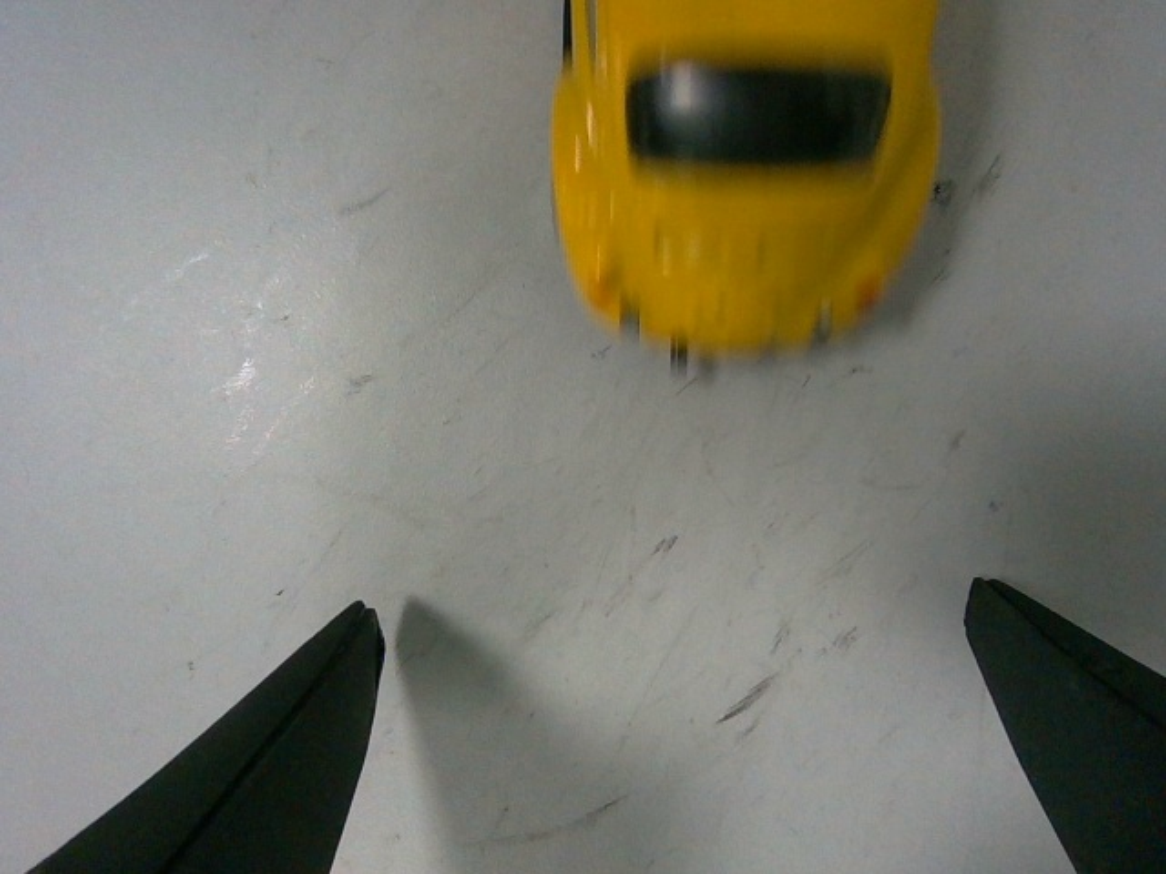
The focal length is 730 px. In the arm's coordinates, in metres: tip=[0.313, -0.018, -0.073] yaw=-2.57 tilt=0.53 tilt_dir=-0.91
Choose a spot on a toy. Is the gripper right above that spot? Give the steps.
Toy: at (747, 162)
Spot straight below the gripper: (638, 596)
Gap right in the image ≈ 0.008 m
Gap up in the image ≈ 0.052 m
Image right, in the arm's axes = (cos(yaw), sin(yaw)) = (cos(-2.57), sin(-2.57)) = (-0.841, -0.541)
Image up, in the arm's axes = (-sin(yaw), cos(yaw)) = (0.541, -0.841)
Move = gap right × image right + gap up × image up = 0.008 × (-0.841, -0.541) + 0.052 × (0.541, -0.841) = (0.021, -0.048) m
Target = tip + move = (0.313, -0.018) + (0.021, -0.048) = (0.334, -0.066) m
Distance to move = √(0.021² + (-0.048)²) = 0.052 m
Lined up (within 0.02 m)? 0.052 ≥ 0.02, so no
